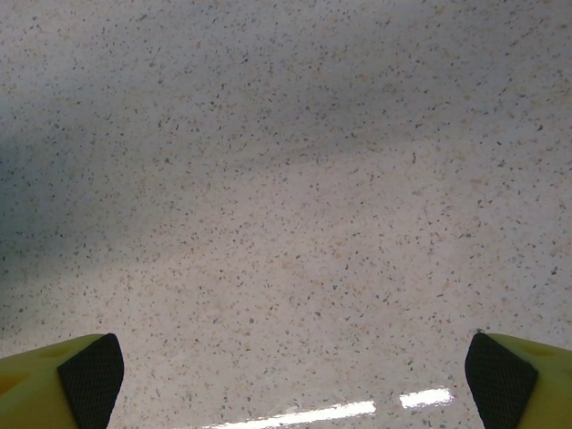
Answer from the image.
Input: Which of the surface at (27, 67) or the surface at (204, 309) is the shorter distance from the camera?
Output: The surface at (204, 309)
Input: depth from camera for the surface at (412, 86)
Output: 262 mm
Input: Who is nearer to the camera, the surface at (252, 329) or the surface at (83, 81)?
Output: The surface at (252, 329)
